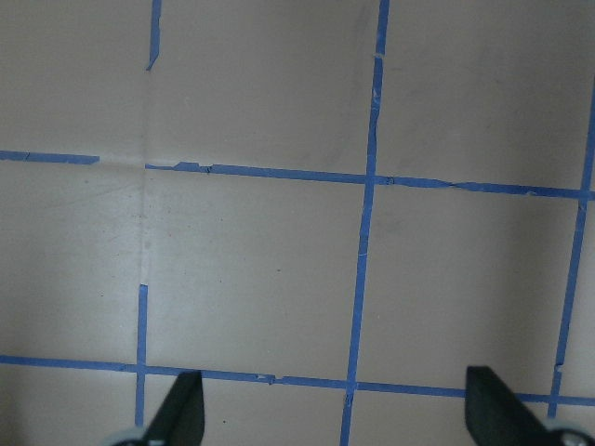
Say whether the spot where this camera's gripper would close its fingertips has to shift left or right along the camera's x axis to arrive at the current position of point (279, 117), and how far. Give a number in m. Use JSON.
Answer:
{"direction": "left", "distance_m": 0.037}

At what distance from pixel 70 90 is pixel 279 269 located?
30.3 cm

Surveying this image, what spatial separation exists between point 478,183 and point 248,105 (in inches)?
10.48

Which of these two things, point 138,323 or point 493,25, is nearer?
point 493,25

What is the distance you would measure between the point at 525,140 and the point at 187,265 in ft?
1.310

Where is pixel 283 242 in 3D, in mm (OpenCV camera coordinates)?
(-22, 26, 484)

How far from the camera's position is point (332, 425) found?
0.506 metres

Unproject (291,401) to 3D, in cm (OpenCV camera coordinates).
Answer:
(-1.4, 21.3, 50.4)

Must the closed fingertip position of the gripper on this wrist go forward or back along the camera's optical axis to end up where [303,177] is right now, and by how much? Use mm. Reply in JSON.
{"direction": "forward", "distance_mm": 316}

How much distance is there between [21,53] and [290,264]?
1.230 ft

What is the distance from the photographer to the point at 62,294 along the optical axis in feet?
1.620

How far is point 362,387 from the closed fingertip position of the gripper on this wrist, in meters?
0.372

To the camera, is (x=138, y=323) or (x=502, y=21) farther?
(x=138, y=323)

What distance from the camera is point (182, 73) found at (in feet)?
1.528

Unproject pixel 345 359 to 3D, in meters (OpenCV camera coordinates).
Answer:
(0.049, 0.161, 0.497)

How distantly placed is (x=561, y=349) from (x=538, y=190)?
188mm

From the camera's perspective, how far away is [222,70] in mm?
464

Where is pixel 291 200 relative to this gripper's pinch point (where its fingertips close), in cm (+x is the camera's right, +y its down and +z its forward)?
(-2.4, -8.2, 31.9)

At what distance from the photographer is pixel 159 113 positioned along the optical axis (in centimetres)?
47.1

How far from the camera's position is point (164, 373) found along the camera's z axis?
1.650ft

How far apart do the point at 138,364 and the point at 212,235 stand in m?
0.178

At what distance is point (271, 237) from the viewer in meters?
0.483

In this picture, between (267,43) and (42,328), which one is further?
(42,328)

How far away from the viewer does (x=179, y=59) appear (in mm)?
464

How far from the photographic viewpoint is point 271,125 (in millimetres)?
470
